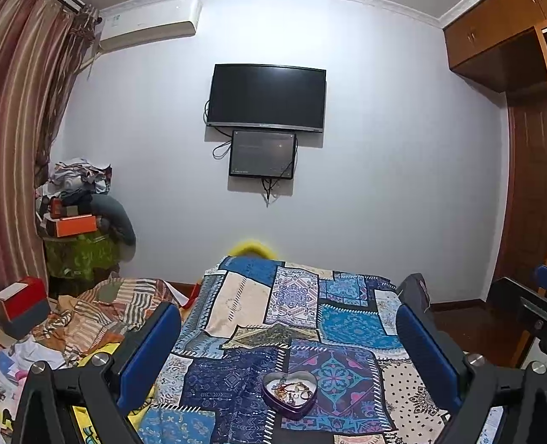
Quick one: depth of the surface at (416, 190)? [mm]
Maybe 1629 mm.

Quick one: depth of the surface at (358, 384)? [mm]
Maybe 412 mm.

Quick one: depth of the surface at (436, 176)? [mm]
Maybe 1609 mm.

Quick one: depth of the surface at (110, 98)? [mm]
Maybe 1534 mm.

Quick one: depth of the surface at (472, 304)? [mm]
Maybe 1761 mm.

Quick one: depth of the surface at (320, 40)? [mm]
Maybe 1471 mm.

